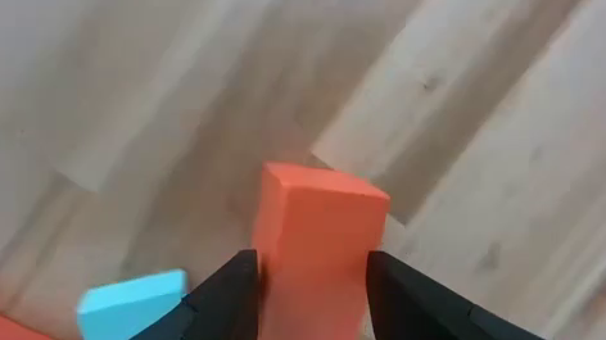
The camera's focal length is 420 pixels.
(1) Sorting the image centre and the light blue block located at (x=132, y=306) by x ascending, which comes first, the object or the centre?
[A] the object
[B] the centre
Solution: A
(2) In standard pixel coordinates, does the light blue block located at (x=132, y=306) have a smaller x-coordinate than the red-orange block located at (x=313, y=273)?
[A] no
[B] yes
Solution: B
